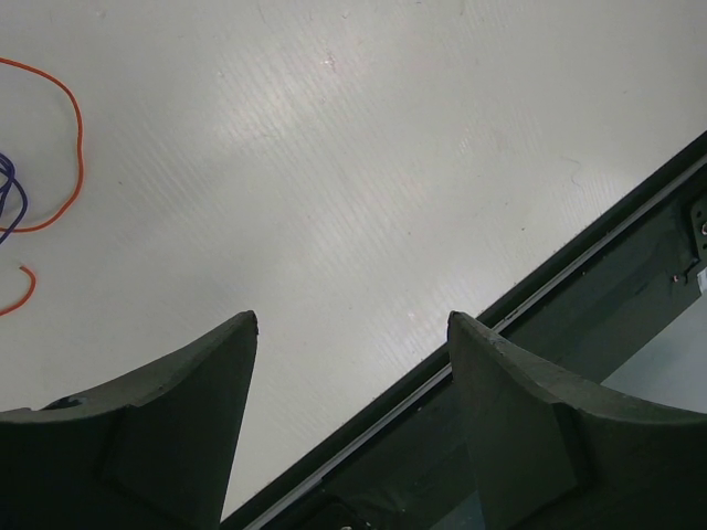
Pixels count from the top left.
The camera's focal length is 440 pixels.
- Let me know the depth of point 656,314. Use a full sentence.
- Point 656,314 is at a depth of 43.3 cm.
- How far into the scene is point 425,215, counting from the camera? Use a full sentence.
- Point 425,215 sits 31.1 cm from the camera.
- Need the closer of point 623,235 and point 421,300 to the camera. Use a full sentence.
- The nearer to the camera, of point 623,235 and point 421,300, is point 421,300.
- please estimate depth for point 609,318
Use a full sentence.
- Point 609,318 is at a depth of 41.1 cm.
- How far does the camera sit from point 291,294? Use a full sentence.
- The depth at point 291,294 is 29.3 cm.
- Estimate the distance between the camera and point 361,19. Use a full sentence.
- Judging by eye, point 361,19 is 25.5 cm from the camera.
